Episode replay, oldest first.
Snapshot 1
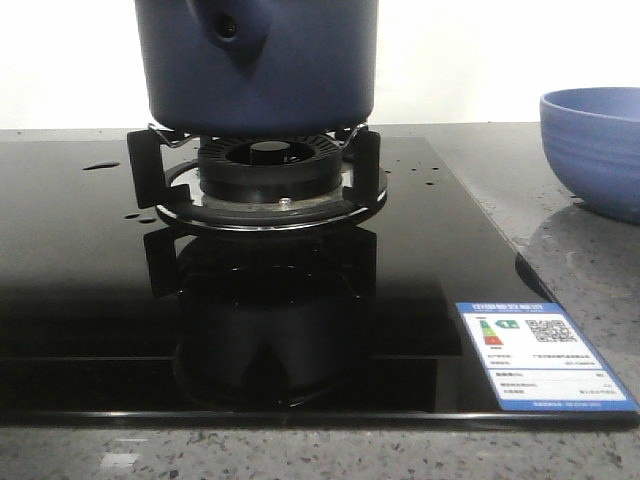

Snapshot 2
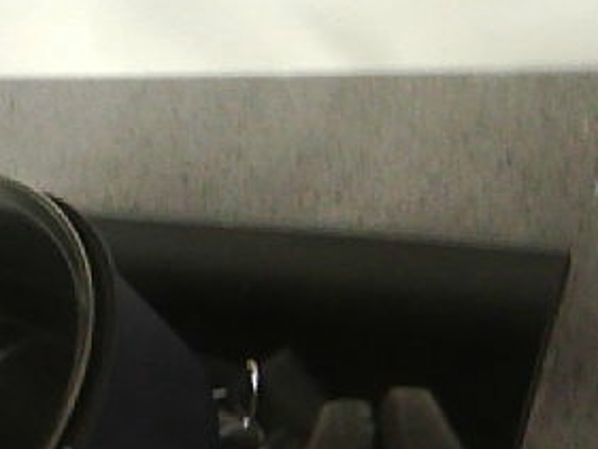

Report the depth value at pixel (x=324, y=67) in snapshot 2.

57.3 cm

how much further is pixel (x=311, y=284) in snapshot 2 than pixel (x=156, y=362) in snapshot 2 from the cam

13.2 cm

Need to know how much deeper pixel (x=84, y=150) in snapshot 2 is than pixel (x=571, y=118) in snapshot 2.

14.9 cm

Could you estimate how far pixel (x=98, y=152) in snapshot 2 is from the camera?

61.5 cm

